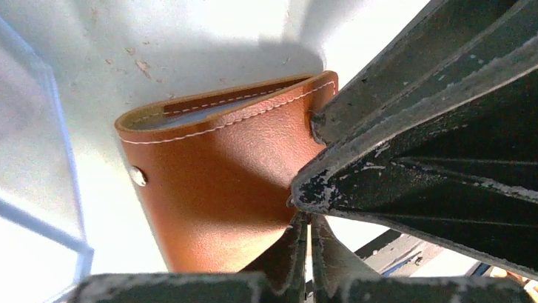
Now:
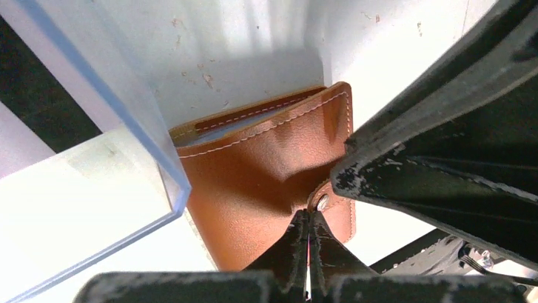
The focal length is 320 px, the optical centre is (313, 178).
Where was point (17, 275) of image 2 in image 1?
out of view
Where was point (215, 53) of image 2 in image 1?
[149, 34]
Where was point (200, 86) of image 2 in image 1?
[133, 76]
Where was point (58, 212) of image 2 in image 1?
out of view
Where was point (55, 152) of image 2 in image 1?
out of view
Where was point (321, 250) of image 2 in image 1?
on the gripper
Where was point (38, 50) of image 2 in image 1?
out of view
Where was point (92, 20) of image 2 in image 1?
out of view
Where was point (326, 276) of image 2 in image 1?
on the gripper
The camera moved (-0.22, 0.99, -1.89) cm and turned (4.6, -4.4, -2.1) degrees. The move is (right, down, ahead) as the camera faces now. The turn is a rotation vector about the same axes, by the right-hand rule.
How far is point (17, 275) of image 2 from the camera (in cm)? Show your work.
In image 1: out of view, so can't triangulate
Estimated depth ≈ 12.1 cm
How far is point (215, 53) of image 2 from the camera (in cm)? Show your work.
In image 1: (149, 34)
Lens distortion: small
With the camera's turn undone = (149, 34) rotated by (-4.6, 4.4, 2.1) degrees = (188, 63)
Disparity in x = 188 - 215 = -27 px
Pixels from centre = 188 - 313 = -125 px
Depth = (focal length * move right - pixels from centre * move ahead) / disparity = (320 * (-0.22) - (-125) * (-1.89)) / (-27) = (-70.4 - 236.25) / (-27) = -306.65 / (-27) = 11.4 cm
